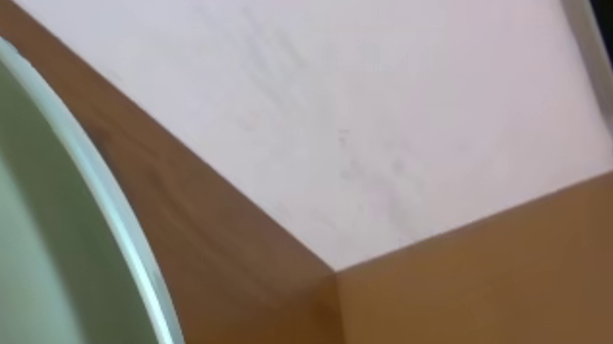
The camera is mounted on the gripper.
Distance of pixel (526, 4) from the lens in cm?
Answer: It's 58.3 centimetres away.
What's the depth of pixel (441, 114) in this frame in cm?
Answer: I'd say 66.1 centimetres.
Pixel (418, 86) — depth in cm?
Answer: Pixel (418, 86) sits about 63.1 centimetres away.
